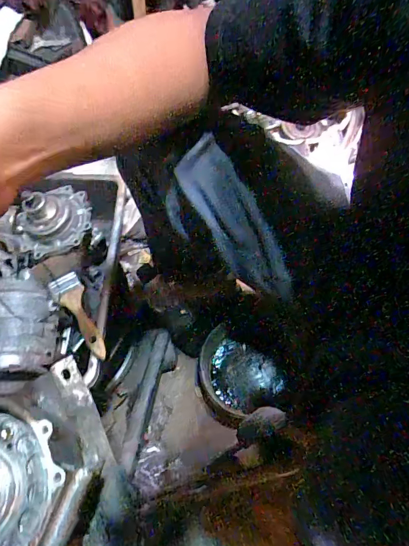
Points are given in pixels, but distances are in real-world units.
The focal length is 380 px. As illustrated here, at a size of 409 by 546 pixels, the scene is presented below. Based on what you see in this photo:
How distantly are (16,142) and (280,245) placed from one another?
35.6 centimetres

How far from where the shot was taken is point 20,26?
888 millimetres

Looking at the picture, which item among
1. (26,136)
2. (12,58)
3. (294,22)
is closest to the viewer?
(26,136)

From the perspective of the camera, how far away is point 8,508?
25.5 centimetres

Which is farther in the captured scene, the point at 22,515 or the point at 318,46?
the point at 318,46

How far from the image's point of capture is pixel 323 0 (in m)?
0.305

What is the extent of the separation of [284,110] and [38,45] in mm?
834

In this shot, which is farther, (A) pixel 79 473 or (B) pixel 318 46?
(B) pixel 318 46

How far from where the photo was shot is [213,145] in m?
0.397

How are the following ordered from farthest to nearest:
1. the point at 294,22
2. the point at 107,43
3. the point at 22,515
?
the point at 294,22
the point at 107,43
the point at 22,515

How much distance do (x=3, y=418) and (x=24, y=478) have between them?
45 millimetres

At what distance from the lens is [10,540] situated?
24.5 cm

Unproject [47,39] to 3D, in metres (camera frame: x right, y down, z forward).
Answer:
(-0.388, -0.578, 0.934)

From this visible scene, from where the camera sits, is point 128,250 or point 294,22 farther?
point 128,250

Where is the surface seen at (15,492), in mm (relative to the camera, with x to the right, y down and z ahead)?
(-129, 150, 258)

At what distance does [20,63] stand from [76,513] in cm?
104.0

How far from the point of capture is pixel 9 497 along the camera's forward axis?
258 millimetres

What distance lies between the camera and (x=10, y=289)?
0.574 metres

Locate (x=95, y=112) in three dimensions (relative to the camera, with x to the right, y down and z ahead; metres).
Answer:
(-0.074, -0.109, 0.256)

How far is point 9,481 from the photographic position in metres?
0.262

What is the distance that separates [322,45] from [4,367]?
1.800 ft

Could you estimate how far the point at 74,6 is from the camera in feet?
3.168
